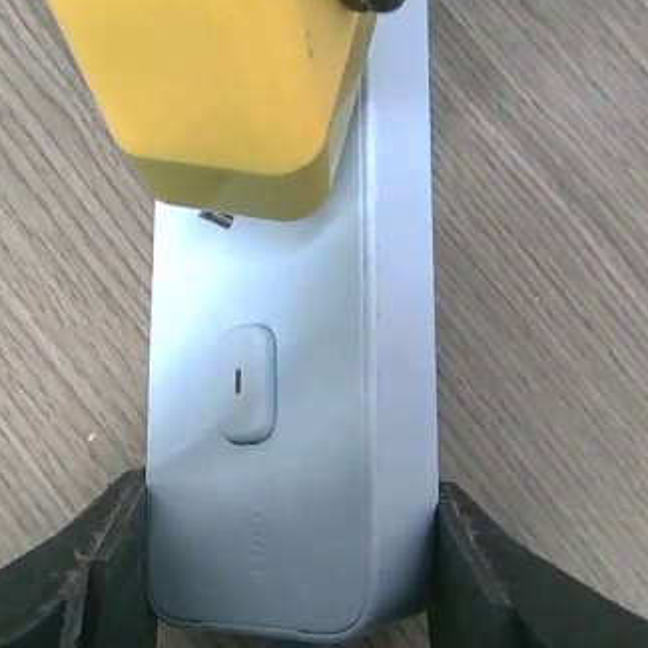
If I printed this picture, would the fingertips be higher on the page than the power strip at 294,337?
No

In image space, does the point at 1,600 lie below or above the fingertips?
Below

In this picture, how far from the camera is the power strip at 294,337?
Approximately 0.123 meters

